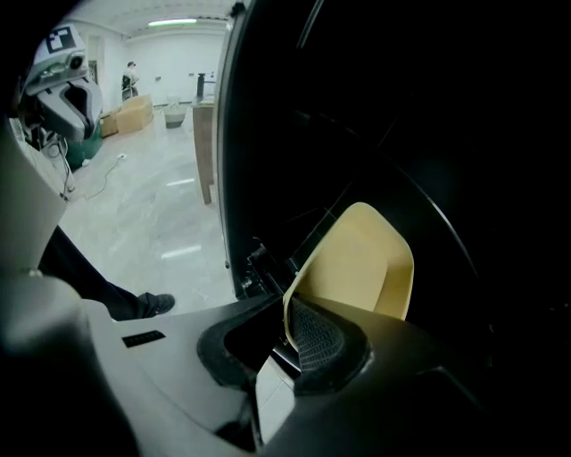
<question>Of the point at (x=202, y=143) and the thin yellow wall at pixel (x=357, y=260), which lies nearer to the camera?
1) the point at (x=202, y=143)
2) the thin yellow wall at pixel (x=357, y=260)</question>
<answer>2</answer>
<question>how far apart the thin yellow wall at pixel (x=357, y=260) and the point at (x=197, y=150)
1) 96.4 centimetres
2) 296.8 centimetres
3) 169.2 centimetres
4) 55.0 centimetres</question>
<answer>1</answer>
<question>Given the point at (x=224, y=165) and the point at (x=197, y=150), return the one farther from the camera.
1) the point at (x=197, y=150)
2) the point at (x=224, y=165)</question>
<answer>1</answer>
